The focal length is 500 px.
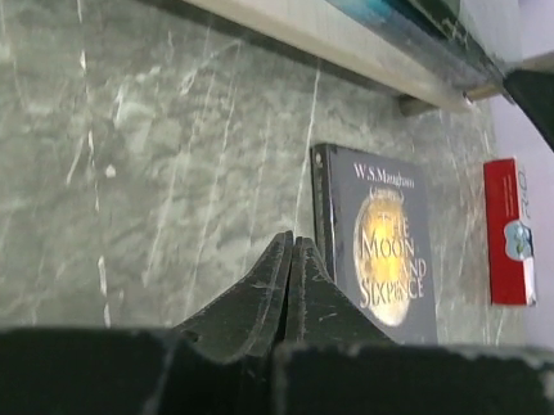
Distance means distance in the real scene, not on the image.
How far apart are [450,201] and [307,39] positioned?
328 millimetres

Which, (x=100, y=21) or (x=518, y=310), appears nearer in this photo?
(x=100, y=21)

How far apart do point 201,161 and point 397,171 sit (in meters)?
0.199

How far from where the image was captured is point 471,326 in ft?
1.802

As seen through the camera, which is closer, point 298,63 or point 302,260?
point 302,260

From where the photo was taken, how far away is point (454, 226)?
1.798 ft

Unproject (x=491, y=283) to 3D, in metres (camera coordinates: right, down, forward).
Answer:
(0.265, 0.094, 0.605)

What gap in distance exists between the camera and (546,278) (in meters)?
0.698

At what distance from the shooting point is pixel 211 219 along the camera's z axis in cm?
30.1

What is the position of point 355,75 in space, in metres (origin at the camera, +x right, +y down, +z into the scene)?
(0.069, -0.117, 0.435)

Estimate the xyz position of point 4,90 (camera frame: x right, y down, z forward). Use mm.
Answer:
(-118, -51, 225)

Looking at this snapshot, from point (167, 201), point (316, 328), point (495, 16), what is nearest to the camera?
point (316, 328)

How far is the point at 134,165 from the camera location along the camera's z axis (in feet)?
0.879

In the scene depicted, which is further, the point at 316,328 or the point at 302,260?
the point at 302,260

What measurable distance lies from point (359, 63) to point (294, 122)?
0.215 feet

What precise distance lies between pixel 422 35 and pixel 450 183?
0.826 feet

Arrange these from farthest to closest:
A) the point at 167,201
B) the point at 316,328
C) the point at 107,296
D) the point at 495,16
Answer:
the point at 495,16
the point at 167,201
the point at 107,296
the point at 316,328

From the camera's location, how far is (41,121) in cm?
23.5

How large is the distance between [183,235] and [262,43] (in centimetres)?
15.3

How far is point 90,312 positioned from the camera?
0.243 metres

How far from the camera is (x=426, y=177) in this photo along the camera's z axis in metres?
0.512

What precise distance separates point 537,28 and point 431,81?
40.7 centimetres

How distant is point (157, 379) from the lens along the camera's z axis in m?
0.035
